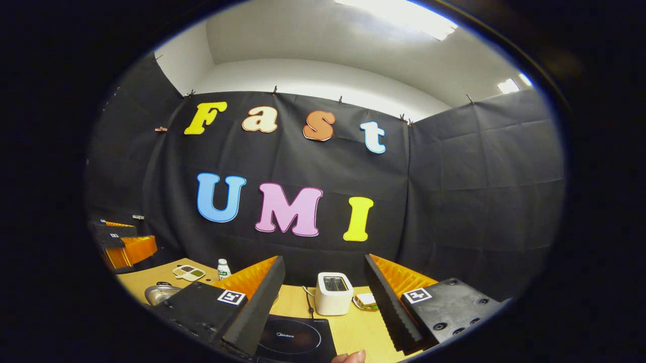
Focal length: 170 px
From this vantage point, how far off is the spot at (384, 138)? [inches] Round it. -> 48 in
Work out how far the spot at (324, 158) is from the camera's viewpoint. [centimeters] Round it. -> 107 cm
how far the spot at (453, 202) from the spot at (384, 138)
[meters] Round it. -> 0.78 m
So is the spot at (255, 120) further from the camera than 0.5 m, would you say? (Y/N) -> Y
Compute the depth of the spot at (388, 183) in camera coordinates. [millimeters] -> 1107 mm
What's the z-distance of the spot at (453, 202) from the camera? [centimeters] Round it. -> 77 cm
